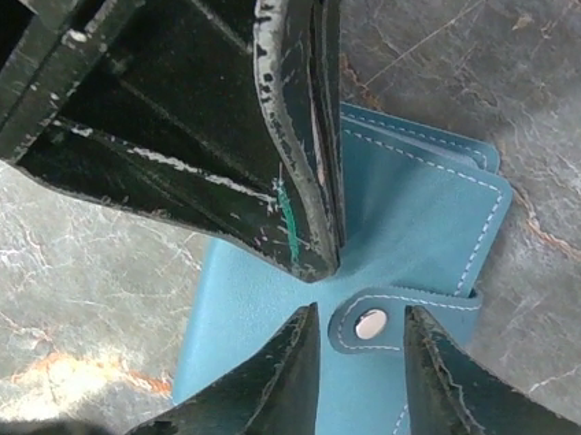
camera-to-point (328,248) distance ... 0.14 meters.
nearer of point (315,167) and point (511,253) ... Point (315,167).
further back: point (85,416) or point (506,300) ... Point (85,416).
